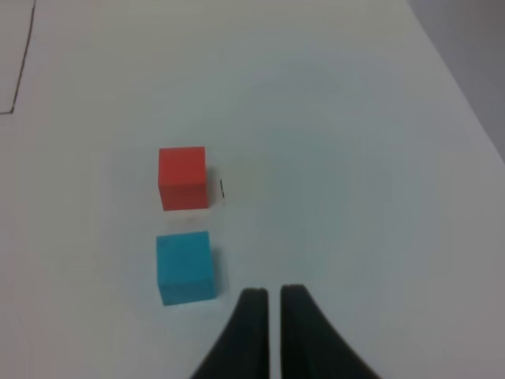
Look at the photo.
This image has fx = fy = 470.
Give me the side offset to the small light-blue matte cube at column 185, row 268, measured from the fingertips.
left: 5.1 cm
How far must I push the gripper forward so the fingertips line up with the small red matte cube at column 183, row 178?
26.7 cm
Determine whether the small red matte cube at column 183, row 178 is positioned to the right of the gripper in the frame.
no
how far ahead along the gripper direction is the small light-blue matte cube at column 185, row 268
20.0 cm
